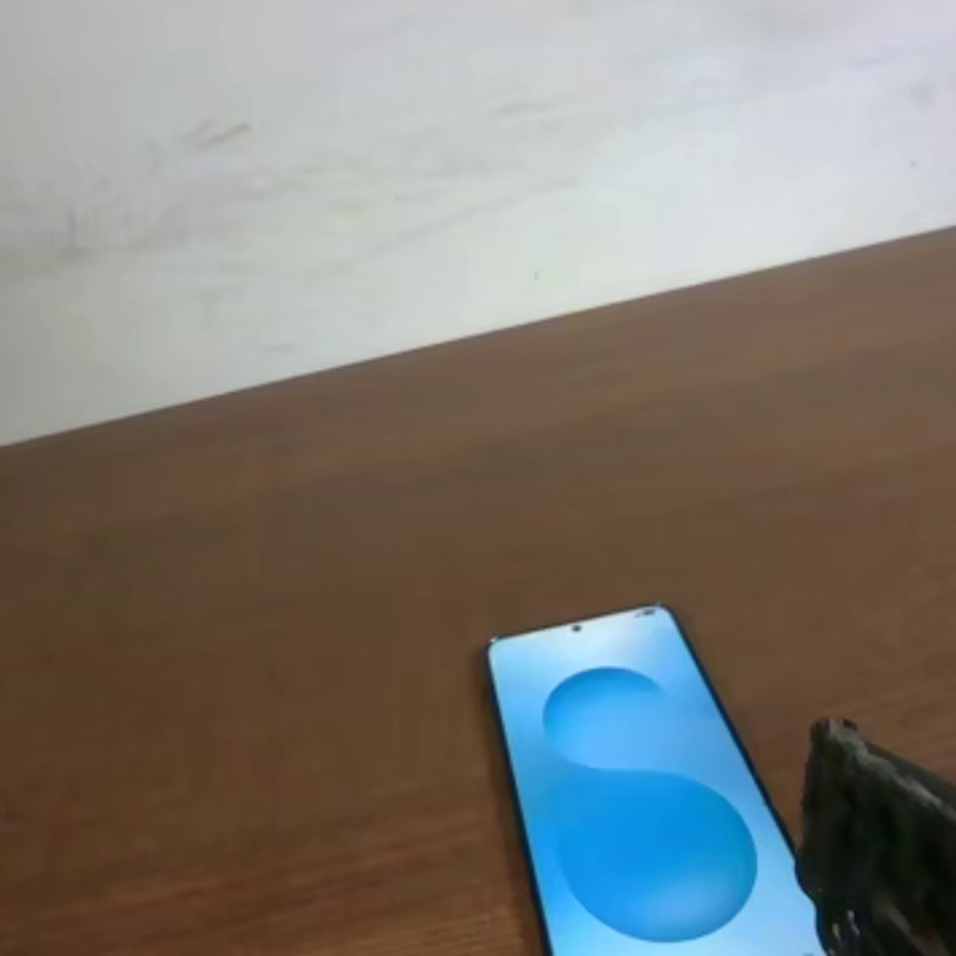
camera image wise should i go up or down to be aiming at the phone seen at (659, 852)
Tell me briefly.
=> Direction: down.
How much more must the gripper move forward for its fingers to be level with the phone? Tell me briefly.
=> I'd say 110 mm.
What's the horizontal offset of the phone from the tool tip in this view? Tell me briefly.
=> Maybe 78 mm right.
